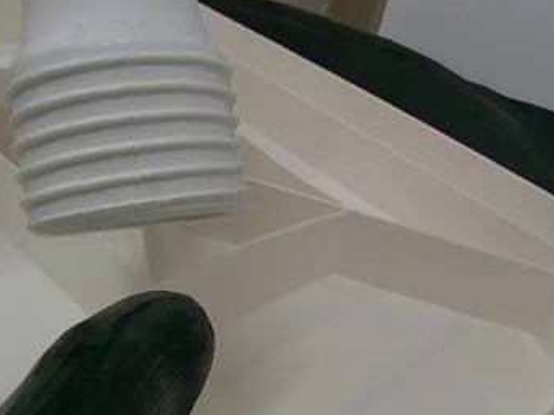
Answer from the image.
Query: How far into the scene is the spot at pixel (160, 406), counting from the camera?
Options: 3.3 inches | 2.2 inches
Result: 3.3 inches
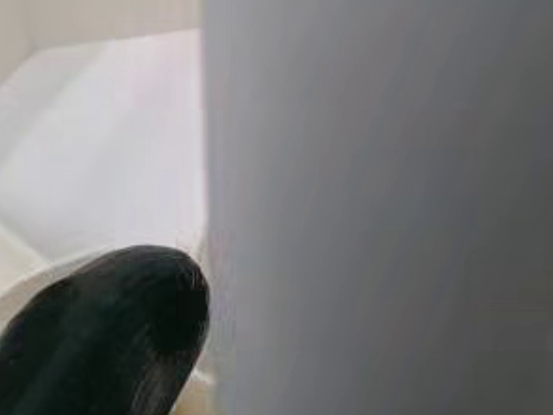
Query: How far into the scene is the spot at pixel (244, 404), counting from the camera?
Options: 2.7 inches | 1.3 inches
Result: 2.7 inches
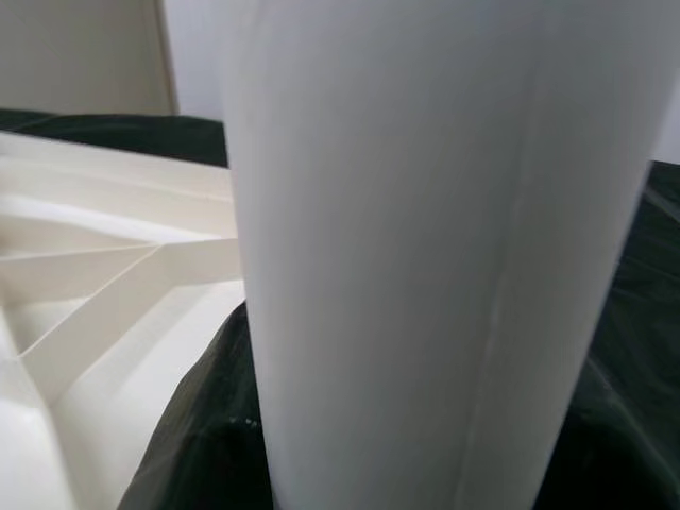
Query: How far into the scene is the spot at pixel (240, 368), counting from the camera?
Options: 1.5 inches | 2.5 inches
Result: 2.5 inches
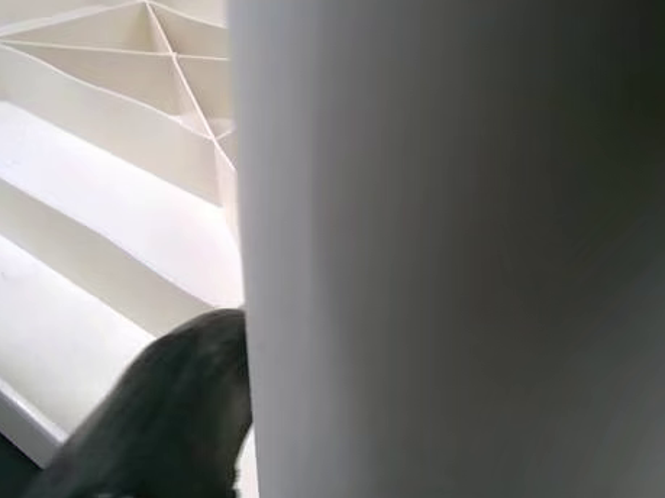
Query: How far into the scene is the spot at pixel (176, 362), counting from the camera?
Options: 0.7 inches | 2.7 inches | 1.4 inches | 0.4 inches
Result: 2.7 inches
